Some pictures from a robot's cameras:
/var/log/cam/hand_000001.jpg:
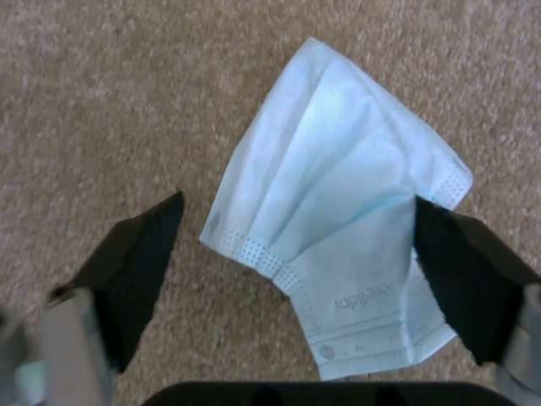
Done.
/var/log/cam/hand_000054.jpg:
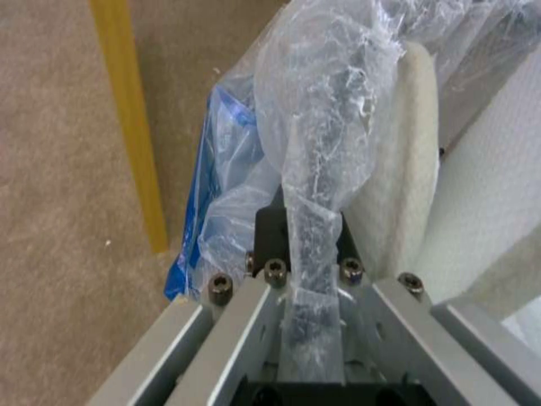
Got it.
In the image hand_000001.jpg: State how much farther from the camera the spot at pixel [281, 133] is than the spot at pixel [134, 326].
Roughly 3.4 centimetres.
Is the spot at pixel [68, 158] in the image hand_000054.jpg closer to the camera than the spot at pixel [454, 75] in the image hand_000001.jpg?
No.
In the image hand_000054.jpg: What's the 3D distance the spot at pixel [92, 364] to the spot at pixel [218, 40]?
Roughly 54.6 centimetres.
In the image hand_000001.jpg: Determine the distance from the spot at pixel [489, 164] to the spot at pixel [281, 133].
Roughly 10.1 centimetres.
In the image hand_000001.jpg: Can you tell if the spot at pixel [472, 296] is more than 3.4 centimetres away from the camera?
Yes.
